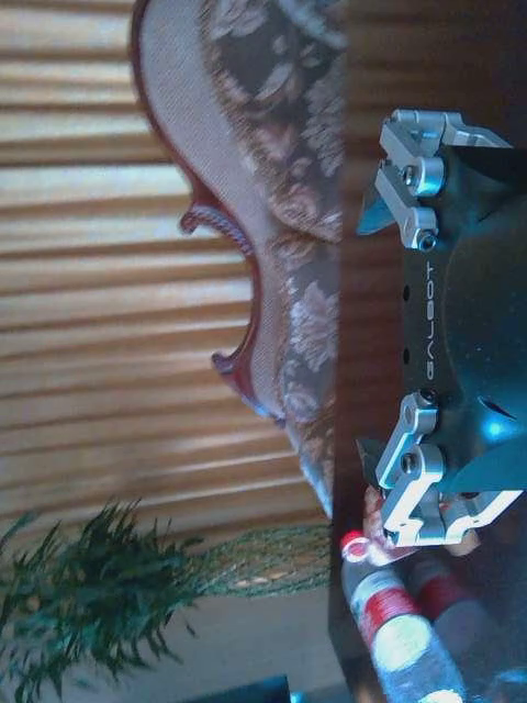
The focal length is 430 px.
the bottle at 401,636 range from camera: 0.39 meters
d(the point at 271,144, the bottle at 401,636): 1.29 meters
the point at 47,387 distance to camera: 2.22 meters
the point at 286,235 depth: 1.49 meters
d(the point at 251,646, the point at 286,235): 2.35 meters
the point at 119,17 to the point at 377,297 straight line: 2.05 meters
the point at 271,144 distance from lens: 1.30 meters
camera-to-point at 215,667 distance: 2.39 meters
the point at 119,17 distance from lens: 1.79 meters
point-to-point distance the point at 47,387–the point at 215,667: 1.81 meters
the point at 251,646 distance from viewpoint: 2.49 meters
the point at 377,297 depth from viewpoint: 0.45 meters
